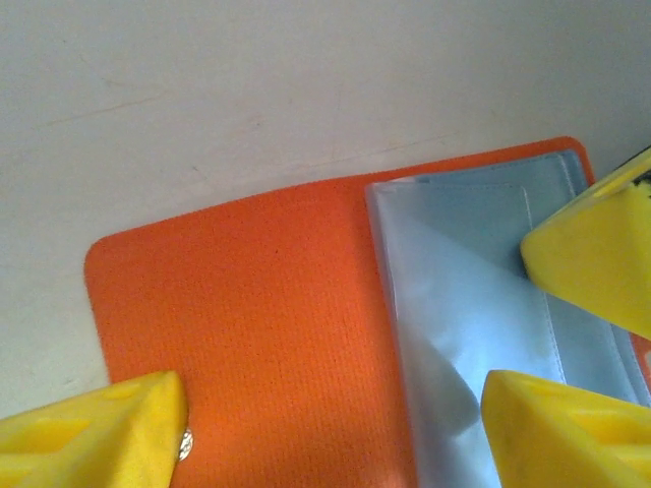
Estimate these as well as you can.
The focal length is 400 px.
### Pixel x=163, y=148 and pixel x=588, y=329: distance? Report lengths in inches. Reply in plain English.
Pixel x=163, y=148 and pixel x=588, y=329 sit about 5.1 inches from each other.

### how far apart pixel x=51, y=207 and pixel x=418, y=448
Report lengths in inches. Reply in plain English.
Straight-line distance, pixel x=51, y=207 to pixel x=418, y=448: 4.3 inches.

### depth from camera for pixel x=51, y=207
Report lengths in inches. Reply in plain English.
Judging by eye, pixel x=51, y=207 is 3.7 inches from the camera.

### Please give distance of pixel x=104, y=172 from pixel x=290, y=220. Report lengths in inches. Reply in plain English.
Taking depth into account, pixel x=104, y=172 and pixel x=290, y=220 are 1.9 inches apart.

### Tell me the distance from the viewpoint to pixel x=335, y=143. Report lengths in inches. Reply in plain English.
In camera coordinates, pixel x=335, y=143 has a depth of 4.3 inches.

